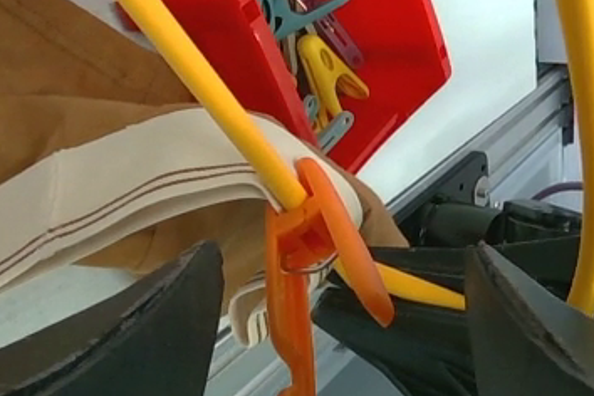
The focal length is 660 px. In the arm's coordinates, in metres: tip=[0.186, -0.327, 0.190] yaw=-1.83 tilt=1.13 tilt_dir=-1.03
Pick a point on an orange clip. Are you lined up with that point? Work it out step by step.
Orange clip: at (306, 235)
Where the gripper would land if lowered vertically: (297, 246)
Gap right in the image ≈ 0.003 m
Gap up in the image ≈ 0.002 m
Image right, in the arm's axes = (cos(yaw), sin(yaw)) = (cos(-1.83), sin(-1.83)) = (-0.256, -0.967)
Image up, in the arm's axes = (-sin(yaw), cos(yaw)) = (0.967, -0.256)
Move = gap right · image right + gap up · image up = 0.003 · (-0.256, -0.967) + 0.002 · (0.967, -0.256) = (0.001, -0.003) m
Goal = tip + move = (0.186, -0.327) + (0.001, -0.003) = (0.187, -0.330) m
Distance to move = √(0.001² + (-0.003)²) = 0.003 m
Lined up (within 0.02 m)? 0.003 < 0.02, so yes
